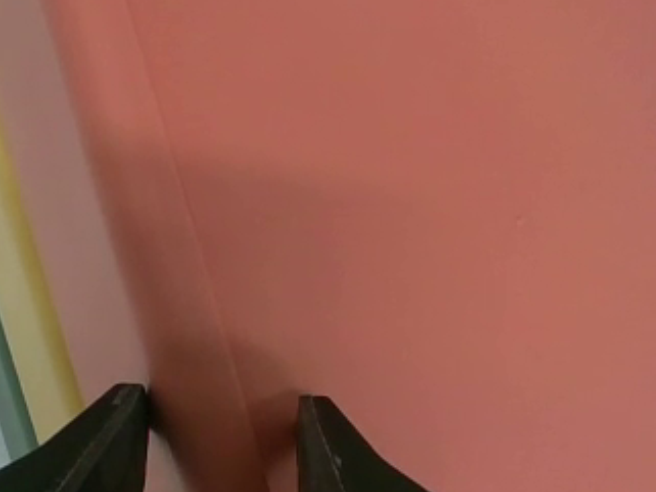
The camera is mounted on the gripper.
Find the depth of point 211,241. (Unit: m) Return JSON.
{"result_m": 0.148}
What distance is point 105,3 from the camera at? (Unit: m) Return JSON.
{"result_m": 0.138}
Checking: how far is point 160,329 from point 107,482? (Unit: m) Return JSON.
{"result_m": 0.035}
